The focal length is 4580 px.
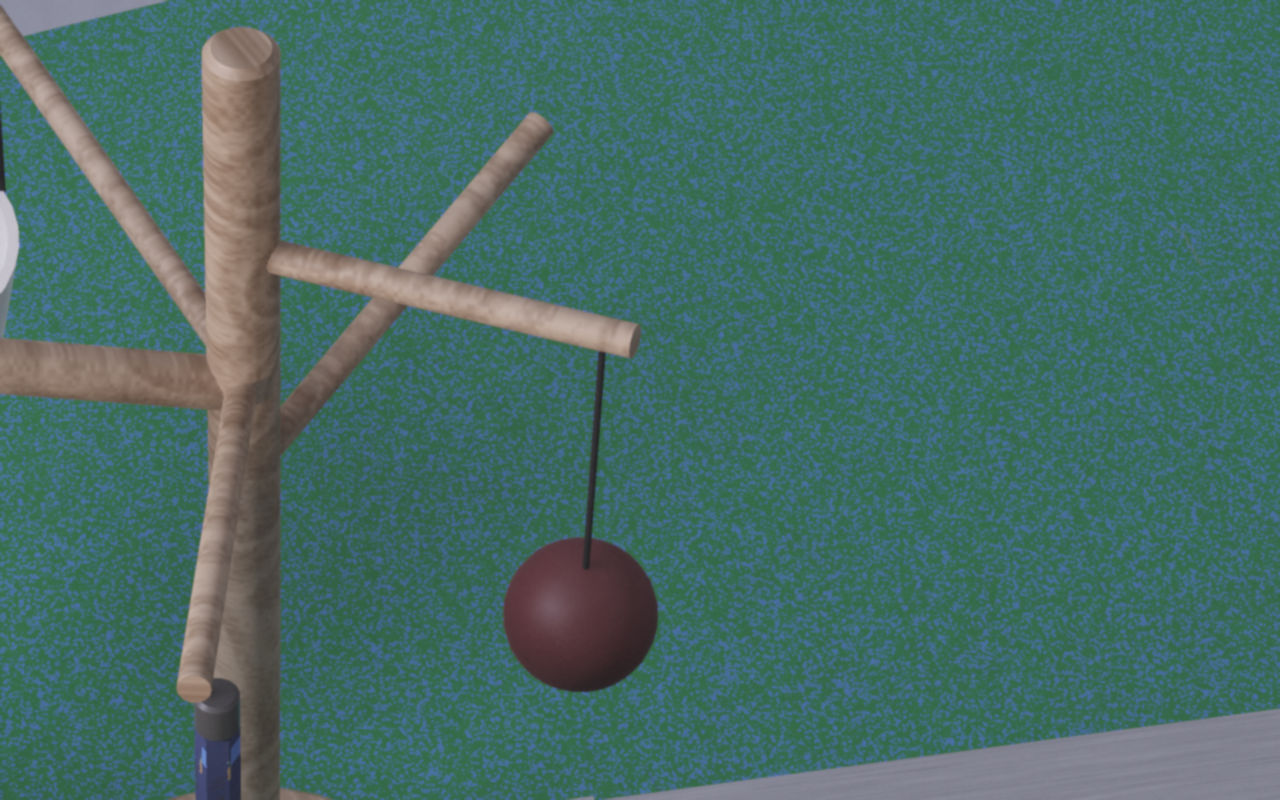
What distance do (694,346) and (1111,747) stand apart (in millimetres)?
824

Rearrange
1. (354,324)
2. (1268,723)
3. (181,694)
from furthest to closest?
(354,324) → (181,694) → (1268,723)

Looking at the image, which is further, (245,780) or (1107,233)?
(1107,233)

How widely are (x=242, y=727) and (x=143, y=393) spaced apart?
13.9cm

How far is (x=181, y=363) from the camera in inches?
44.96

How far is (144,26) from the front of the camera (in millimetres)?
1621

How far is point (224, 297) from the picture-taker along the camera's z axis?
3.677 ft

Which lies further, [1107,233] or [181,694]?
[1107,233]

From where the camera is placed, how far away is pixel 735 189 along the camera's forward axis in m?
1.582

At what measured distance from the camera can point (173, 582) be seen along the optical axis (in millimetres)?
1447

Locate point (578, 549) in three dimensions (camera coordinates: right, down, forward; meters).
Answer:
(-0.016, 0.038, 1.163)

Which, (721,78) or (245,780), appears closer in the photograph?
(245,780)

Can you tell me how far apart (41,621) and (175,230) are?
0.177 metres

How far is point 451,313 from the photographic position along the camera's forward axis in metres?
1.104

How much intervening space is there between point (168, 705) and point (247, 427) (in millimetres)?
299

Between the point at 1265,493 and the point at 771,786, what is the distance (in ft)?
2.690

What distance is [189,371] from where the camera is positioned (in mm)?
1142

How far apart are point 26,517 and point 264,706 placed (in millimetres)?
247

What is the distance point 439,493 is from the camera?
1.479 metres

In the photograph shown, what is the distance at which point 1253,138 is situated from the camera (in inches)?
63.57

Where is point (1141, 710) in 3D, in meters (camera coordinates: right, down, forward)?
(0.157, 0.097, 1.434)

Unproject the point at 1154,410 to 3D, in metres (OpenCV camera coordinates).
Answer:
(0.171, 0.003, 1.522)

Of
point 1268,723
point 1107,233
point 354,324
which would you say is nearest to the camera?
point 1268,723
